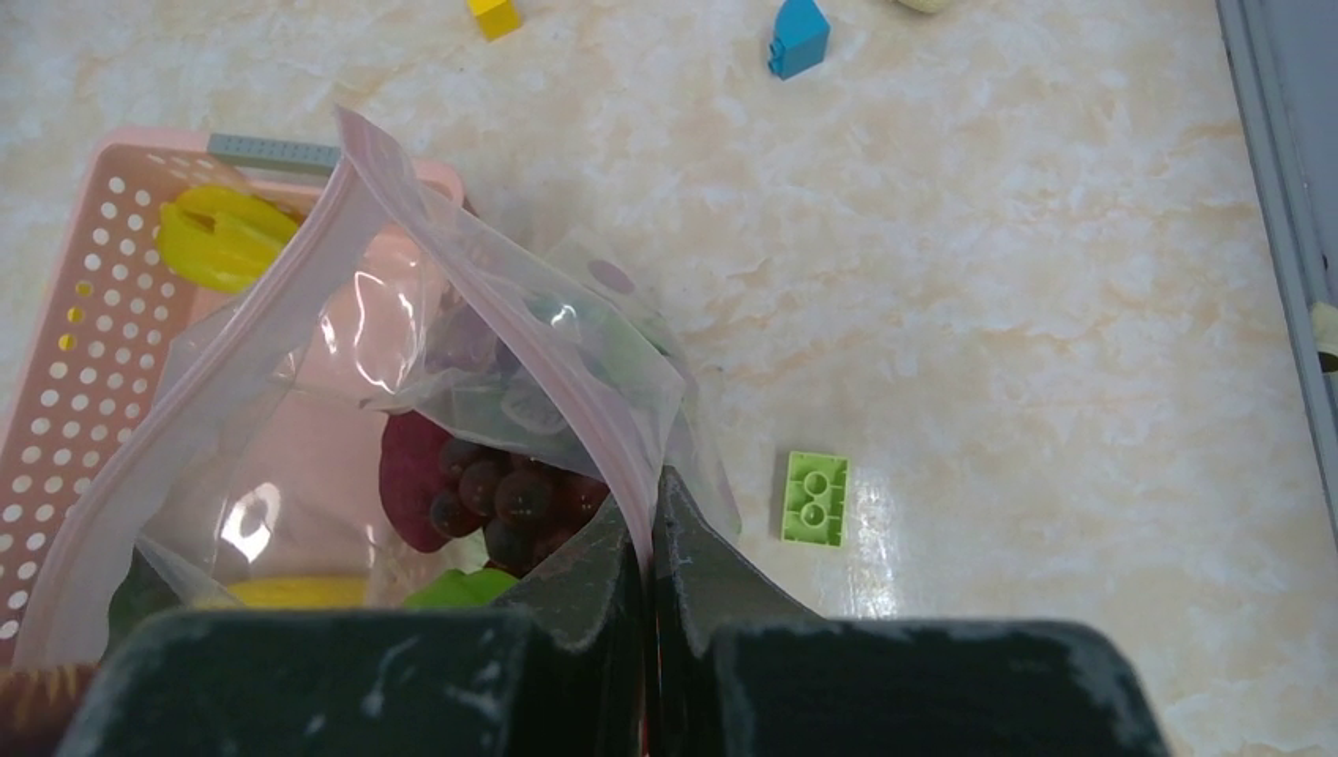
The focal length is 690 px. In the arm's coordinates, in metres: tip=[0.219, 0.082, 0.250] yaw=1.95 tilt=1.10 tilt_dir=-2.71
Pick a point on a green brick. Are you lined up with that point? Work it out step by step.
Green brick: pixel (814, 497)
Spot straight below the gripper: (651, 477)
Error right in the picture ≈ 0.061 m
Error up in the picture ≈ 0.010 m (as if seen from straight overhead; perspective puts the point's pixel below the landing spot)
Picture right, in the arm's axes = (cos(yaw), sin(yaw)) = (cos(1.95), sin(1.95)) = (-0.370, 0.929)
Picture up, in the arm's axes = (-sin(yaw), cos(yaw)) = (-0.929, -0.370)
Move = error right × picture right + error up × picture up = 0.061 × (-0.370, 0.929) + 0.010 × (-0.929, -0.370) = (-0.032, 0.053) m
New position = tip + move = (0.219, 0.082) + (-0.032, 0.053) = (0.187, 0.135) m
Length of the move = √((-0.032)² + 0.053²) = 0.062 m
Lined up (within 0.02 m)? 0.062 ≥ 0.02, so no
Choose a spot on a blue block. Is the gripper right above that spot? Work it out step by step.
Blue block: pixel (800, 35)
Spot straight below the gripper: (651, 477)
Error right in the picture ≈ 0.062 m
Error up in the picture ≈ 0.271 m
Picture right, in the arm's axes = (cos(yaw), sin(yaw)) = (cos(1.95), sin(1.95)) = (-0.370, 0.929)
Picture up, in the arm's axes = (-sin(yaw), cos(yaw)) = (-0.929, -0.370)
Move = error right × picture right + error up × picture up = 0.062 × (-0.370, 0.929) + 0.271 × (-0.929, -0.370) = (-0.275, -0.043) m
New position = tip + move = (0.219, 0.082) + (-0.275, -0.043) = (-0.056, 0.039) m
Length of the move = √((-0.275)² + (-0.043)²) = 0.278 m
Lined up (within 0.02 m)? 0.278 ≥ 0.02, so no
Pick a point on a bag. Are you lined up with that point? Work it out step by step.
Bag: pixel (316, 428)
Spot straight below the gripper: (651, 477)
Error right in the picture ≈ -0.224 m
Error up in the picture ≈ 0.051 m
Picture right, in the arm's axes = (cos(yaw), sin(yaw)) = (cos(1.95), sin(1.95)) = (-0.370, 0.929)
Picture up, in the arm's axes = (-sin(yaw), cos(yaw)) = (-0.929, -0.370)
Move = error right × picture right + error up × picture up = -0.224 × (-0.370, 0.929) + 0.051 × (-0.929, -0.370) = (0.036, -0.227) m
New position = tip + move = (0.219, 0.082) + (0.036, -0.227) = (0.255, -0.145) m
Length of the move = √(0.036² + (-0.227)²) = 0.230 m
Lined up (within 0.02 m)? 0.230 ≥ 0.02, so no
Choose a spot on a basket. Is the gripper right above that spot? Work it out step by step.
Basket: pixel (97, 316)
Spot straight below the gripper: (651, 477)
Error right in the picture ≈ -0.324 m
Error up in the picture ≈ 0.104 m
Picture right, in the arm's axes = (cos(yaw), sin(yaw)) = (cos(1.95), sin(1.95)) = (-0.370, 0.929)
Picture up, in the arm's axes = (-sin(yaw), cos(yaw)) = (-0.929, -0.370)
Move = error right × picture right + error up × picture up = -0.324 × (-0.370, 0.929) + 0.104 × (-0.929, -0.370) = (0.023, -0.339) m
New position = tip + move = (0.219, 0.082) + (0.023, -0.339) = (0.242, -0.257) m
Length of the move = √(0.023² + (-0.339)²) = 0.340 m
Lined up (within 0.02 m)? 0.340 ≥ 0.02, so no
